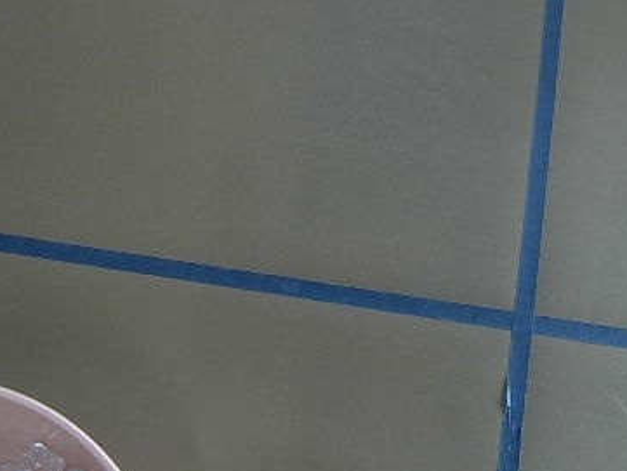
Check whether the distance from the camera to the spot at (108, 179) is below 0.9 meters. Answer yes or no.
Yes.
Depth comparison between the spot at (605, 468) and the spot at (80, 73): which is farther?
spot at (80, 73)
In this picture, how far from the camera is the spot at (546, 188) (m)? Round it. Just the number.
0.43
